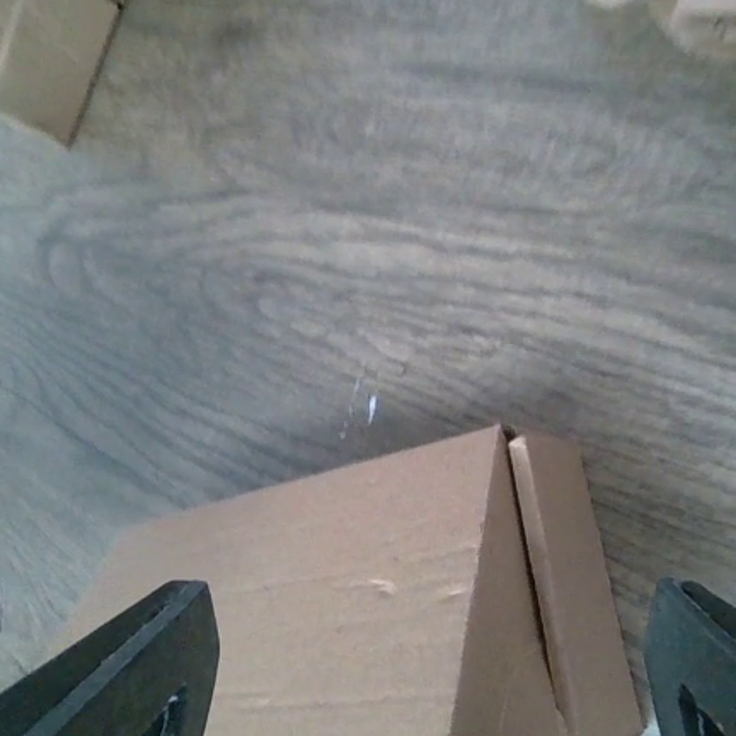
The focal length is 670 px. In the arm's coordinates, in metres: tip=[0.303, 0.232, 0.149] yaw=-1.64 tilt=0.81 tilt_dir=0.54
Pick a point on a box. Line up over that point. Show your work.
Box: pixel (12, 43)
Spot straight below the gripper: (652, 565)
Error right in the picture ~ -0.325 m
Error up in the picture ~ 0.278 m
Picture right, in the arm's axes = (cos(yaw), sin(yaw)) = (cos(-1.64), sin(-1.64)) = (-0.069, -0.998)
Picture up, in the arm's axes = (-sin(yaw), cos(yaw)) = (0.998, -0.069)
Move = error right * picture right + error up * picture up = -0.325 * (-0.069, -0.998) + 0.278 * (0.998, -0.069) = (0.300, 0.305) m
Target = tip + move = (0.303, 0.232) + (0.300, 0.305) = (0.603, 0.537) m
Distance to move = sqrt(0.300**2 + 0.305**2) = 0.428 m
Lined up already (within 0.02 m)? 0.428 >= 0.02, so no
